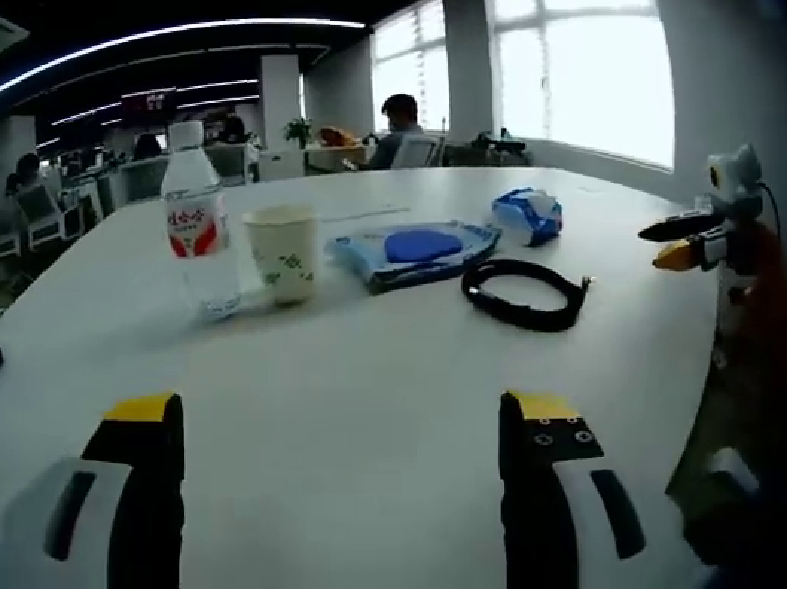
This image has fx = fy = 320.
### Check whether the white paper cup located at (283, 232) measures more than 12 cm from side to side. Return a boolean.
false

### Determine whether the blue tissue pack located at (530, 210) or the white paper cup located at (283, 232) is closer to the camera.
white paper cup

